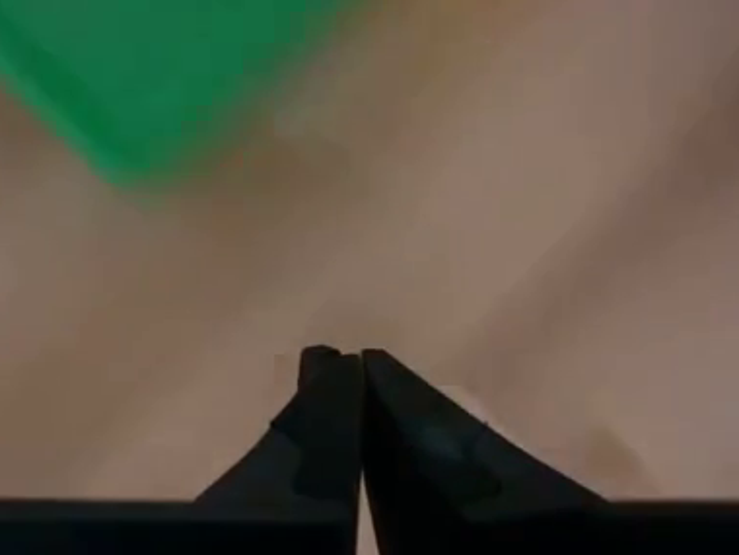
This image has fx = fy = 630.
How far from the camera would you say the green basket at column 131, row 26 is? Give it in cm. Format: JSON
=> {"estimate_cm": 21.3}
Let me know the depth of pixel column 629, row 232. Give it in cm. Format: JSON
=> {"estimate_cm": 23.7}
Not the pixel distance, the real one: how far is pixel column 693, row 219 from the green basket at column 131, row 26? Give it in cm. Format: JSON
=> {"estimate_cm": 21.4}
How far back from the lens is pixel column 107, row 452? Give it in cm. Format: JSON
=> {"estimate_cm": 20.8}
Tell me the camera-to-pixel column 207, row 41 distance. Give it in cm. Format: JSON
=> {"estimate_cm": 21.7}
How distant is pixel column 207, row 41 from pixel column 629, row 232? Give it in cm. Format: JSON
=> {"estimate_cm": 16.6}
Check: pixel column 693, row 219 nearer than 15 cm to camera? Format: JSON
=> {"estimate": false}
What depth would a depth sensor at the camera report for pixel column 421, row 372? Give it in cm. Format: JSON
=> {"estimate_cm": 22.4}
